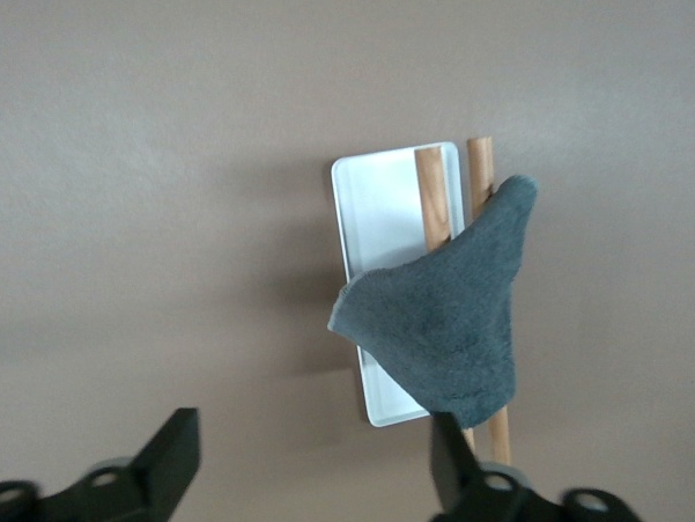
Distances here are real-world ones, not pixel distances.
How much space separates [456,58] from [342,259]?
0.618 ft

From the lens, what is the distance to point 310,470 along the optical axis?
16.17 inches

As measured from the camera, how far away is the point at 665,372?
0.47 metres

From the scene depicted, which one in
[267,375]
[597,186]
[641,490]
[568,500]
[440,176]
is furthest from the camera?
[641,490]

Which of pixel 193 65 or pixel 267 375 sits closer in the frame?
pixel 193 65

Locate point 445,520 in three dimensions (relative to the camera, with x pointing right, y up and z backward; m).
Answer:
(0.020, -0.053, -0.089)

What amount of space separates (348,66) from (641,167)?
0.946 ft

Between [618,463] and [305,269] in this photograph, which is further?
[618,463]

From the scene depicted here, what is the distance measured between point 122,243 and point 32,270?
68mm

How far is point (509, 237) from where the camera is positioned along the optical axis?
263 millimetres

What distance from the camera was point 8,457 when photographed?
355 mm

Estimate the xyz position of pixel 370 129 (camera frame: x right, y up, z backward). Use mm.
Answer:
(19, 106, -365)

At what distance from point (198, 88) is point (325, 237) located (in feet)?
0.49

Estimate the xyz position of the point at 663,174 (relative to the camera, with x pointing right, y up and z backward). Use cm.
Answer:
(29.9, 8.2, -42.4)

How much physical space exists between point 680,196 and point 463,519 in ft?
1.53

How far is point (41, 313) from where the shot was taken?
13.41 inches

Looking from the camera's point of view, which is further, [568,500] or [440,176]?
[440,176]

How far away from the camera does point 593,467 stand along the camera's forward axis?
47.4cm

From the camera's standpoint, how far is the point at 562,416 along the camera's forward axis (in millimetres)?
454

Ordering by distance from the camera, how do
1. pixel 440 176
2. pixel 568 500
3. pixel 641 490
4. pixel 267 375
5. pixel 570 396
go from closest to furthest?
pixel 568 500, pixel 440 176, pixel 267 375, pixel 570 396, pixel 641 490

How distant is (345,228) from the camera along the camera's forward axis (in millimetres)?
372

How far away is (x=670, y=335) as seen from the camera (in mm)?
460

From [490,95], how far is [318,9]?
0.16 meters
